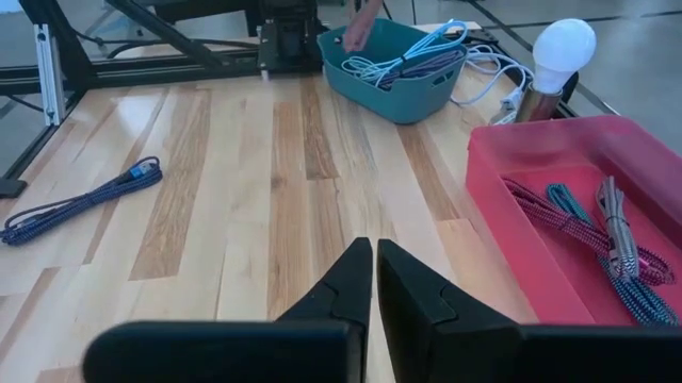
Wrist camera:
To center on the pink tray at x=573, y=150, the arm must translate right.
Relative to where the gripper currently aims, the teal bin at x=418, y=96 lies 3.6 in to the right and 0.6 in up.
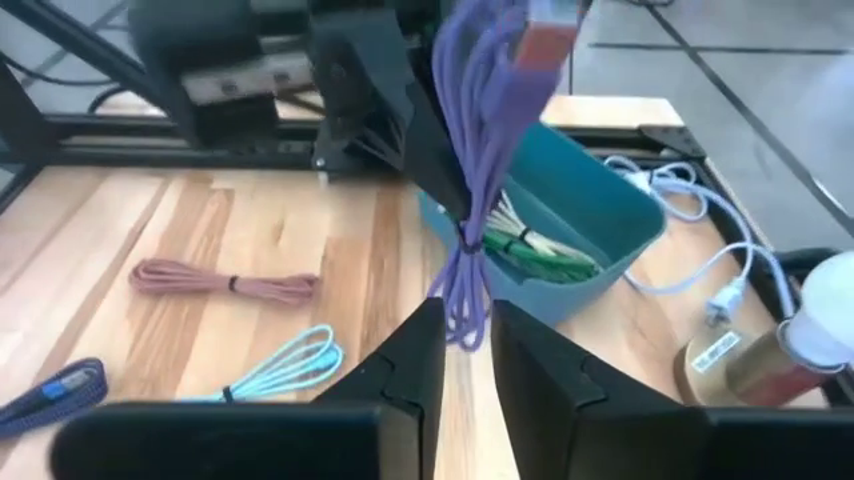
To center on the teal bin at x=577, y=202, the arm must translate right.
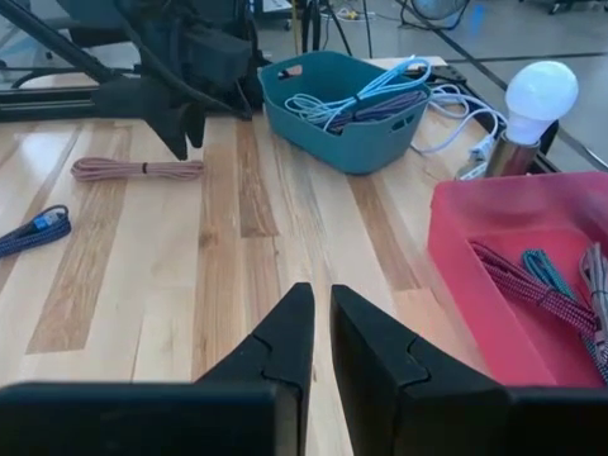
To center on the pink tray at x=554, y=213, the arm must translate right.
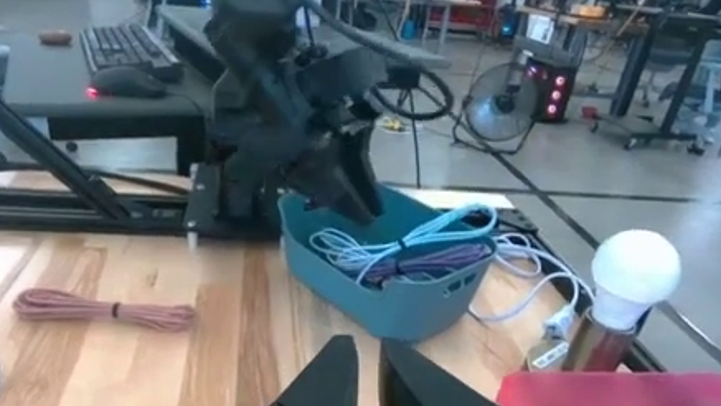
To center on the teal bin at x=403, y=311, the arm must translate right.
